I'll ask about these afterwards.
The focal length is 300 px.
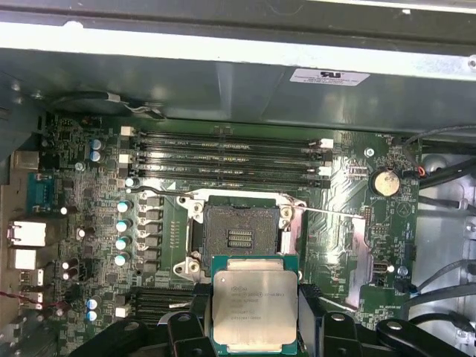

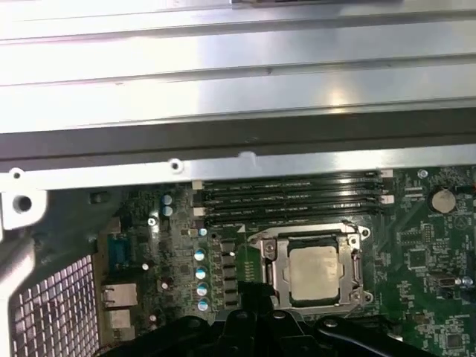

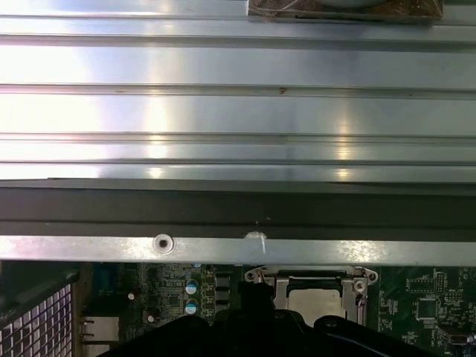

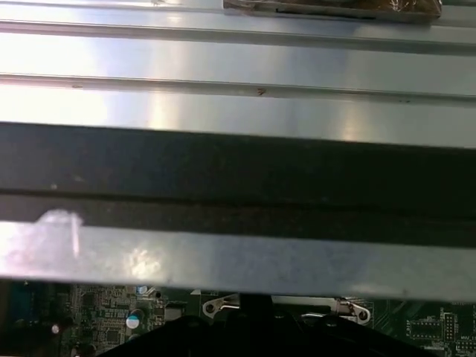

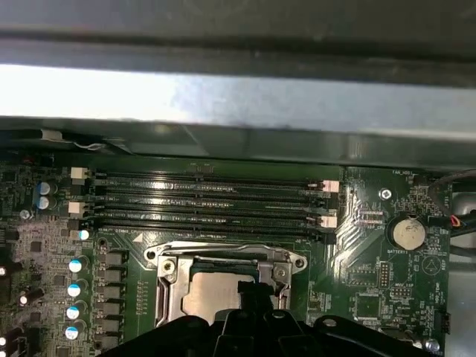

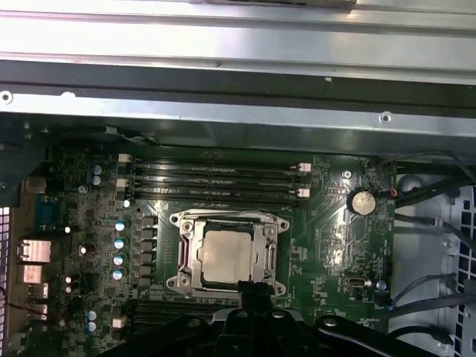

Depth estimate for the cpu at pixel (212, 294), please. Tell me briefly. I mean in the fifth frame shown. I'd say 182 millimeters.
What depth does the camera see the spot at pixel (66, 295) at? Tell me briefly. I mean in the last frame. Maybe 254 millimeters.
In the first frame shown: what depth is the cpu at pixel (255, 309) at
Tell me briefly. 144 millimeters, roughly.
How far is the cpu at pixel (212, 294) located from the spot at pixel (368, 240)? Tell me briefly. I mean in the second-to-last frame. Straight line: 105 millimeters.
